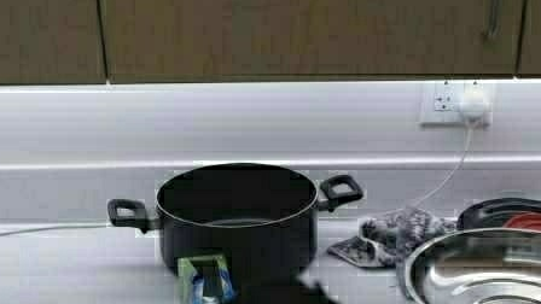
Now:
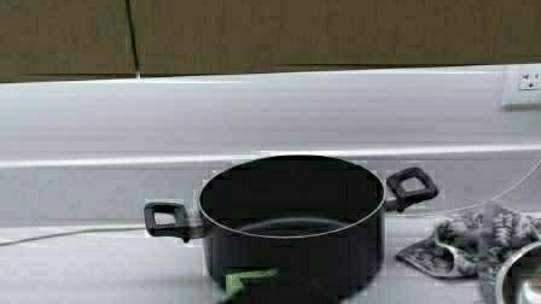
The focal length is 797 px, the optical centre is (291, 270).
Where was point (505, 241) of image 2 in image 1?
[419, 237]
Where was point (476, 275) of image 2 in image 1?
[394, 265]
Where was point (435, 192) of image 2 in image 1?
[360, 194]
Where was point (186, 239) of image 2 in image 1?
[144, 230]
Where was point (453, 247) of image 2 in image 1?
[375, 242]
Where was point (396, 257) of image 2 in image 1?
[328, 251]
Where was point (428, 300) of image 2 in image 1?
[352, 285]
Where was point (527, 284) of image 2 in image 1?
[433, 270]
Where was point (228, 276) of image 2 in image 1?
[180, 260]
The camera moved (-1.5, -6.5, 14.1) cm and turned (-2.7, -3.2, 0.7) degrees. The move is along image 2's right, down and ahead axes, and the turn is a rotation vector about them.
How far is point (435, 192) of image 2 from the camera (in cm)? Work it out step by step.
Match in image 1: (360, 194)
Lens distortion: small
With the camera's turn undone = (360, 194) rotated by (2.7, 3.2, -0.7) degrees = (404, 154)
Parallax in y = 154 - 192 = -38 px
Pixels from centre = 154 - 270 = -116 px
Depth = (focal length * move down - pixels from centre * move ahead) / parallax = (797 * (-6.5) - (-116) * 14.1) / (-38) = (-5180.5 - (-1635.6)) / (-38) = -3544.9 / (-38) = 93.3 cm
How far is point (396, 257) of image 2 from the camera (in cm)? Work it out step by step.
Match in image 1: (328, 251)
Lens distortion: small
With the camera's turn undone = (328, 251) rotated by (2.7, 3.2, -0.7) degrees = (372, 212)
Parallax in y = 212 - 257 = -45 px
Pixels from centre = 212 - 270 = -58 px
Depth = (focal length * move down - pixels from centre * move ahead) / parallax = (797 * (-6.5) - (-58) * 14.1) / (-45) = (-5180.5 - (-817.8)) / (-45) = -4362.7 / (-45) = 96.9 cm
